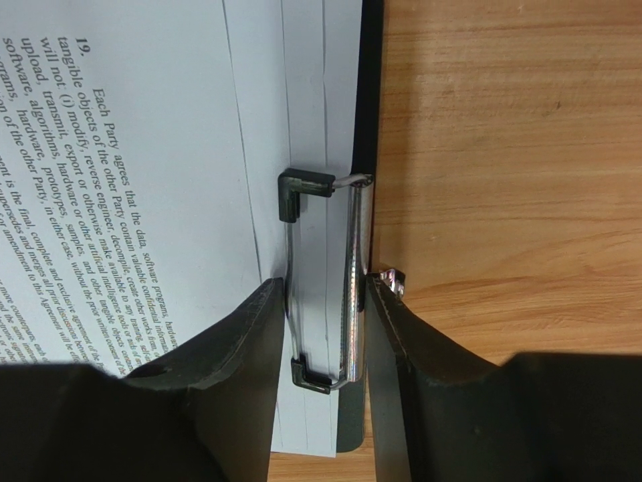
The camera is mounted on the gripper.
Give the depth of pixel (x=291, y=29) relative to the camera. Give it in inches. 4.1
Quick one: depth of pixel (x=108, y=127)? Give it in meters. 0.119
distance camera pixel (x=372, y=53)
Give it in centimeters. 10.8
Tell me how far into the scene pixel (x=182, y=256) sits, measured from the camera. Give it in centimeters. 14.6
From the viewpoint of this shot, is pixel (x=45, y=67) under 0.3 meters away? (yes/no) Yes
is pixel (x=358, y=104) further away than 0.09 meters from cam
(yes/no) Yes
